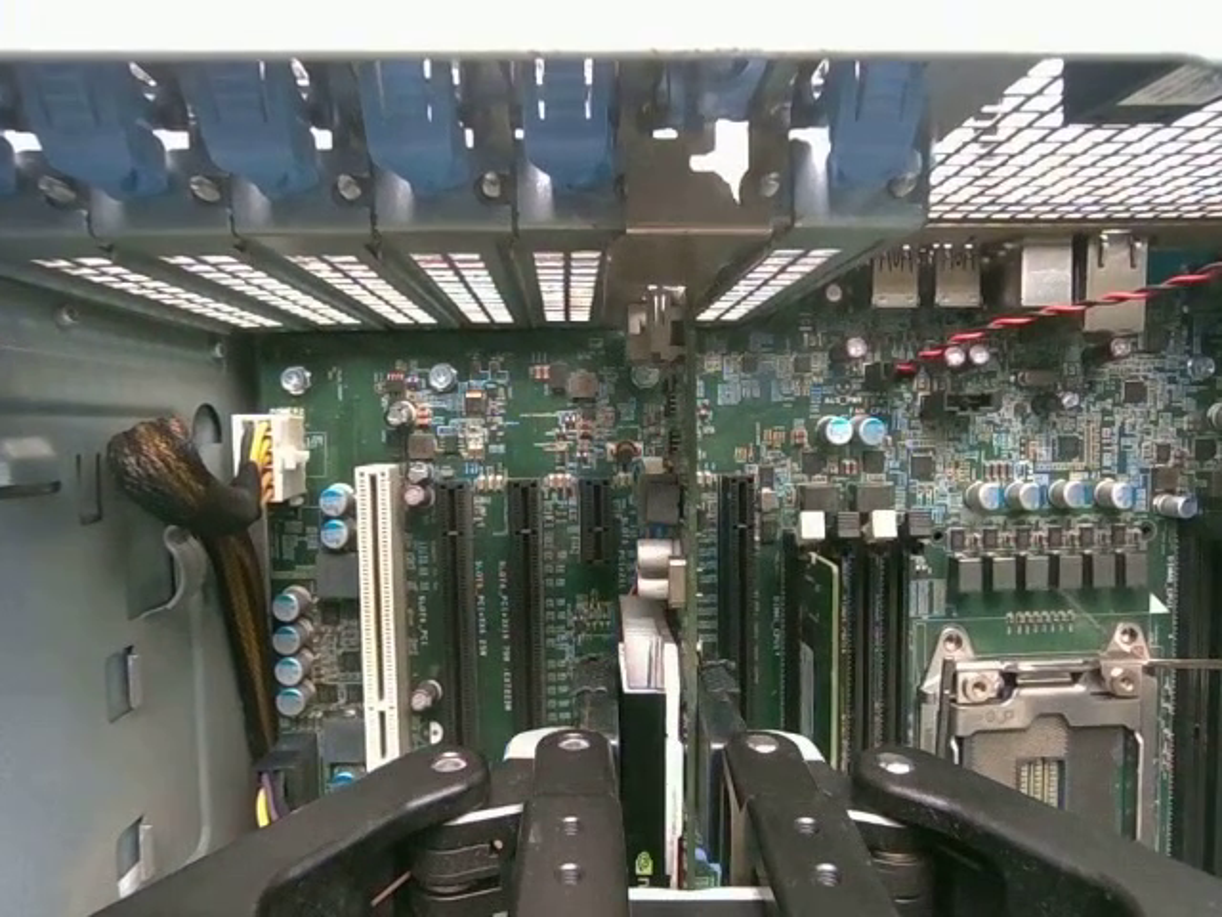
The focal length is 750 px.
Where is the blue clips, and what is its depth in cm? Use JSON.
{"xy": [411, 125], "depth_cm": 9.6}
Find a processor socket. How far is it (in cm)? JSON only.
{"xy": [1041, 707], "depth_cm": 22.5}
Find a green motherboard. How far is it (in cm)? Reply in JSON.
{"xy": [537, 440], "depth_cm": 21.9}
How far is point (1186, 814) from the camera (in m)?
0.234
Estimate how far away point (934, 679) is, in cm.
22.7
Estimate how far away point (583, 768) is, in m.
0.102
